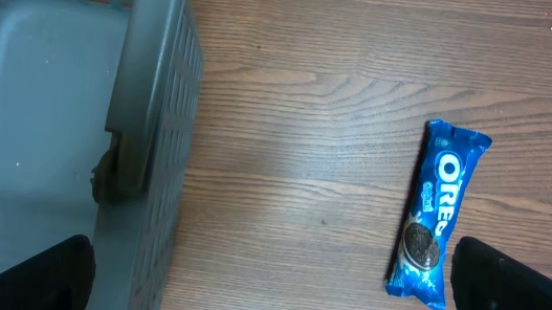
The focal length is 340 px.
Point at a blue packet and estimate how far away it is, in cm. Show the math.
Pixel: (457, 148)
Edge pixels: (414, 294), (461, 129)
Size in pixels = sqrt((461 - 414)^2 + (294 - 129)^2) = 172 px
Actual size ≈ 18.6 cm
Distance from the camera = focal length * actual size / size in pixels = 340 * 18.6 / 172 = 36.8 cm
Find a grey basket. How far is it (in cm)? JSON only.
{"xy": [65, 44], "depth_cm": 38.8}
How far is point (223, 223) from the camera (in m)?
0.391
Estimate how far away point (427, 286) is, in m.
0.357
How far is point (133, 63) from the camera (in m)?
0.151
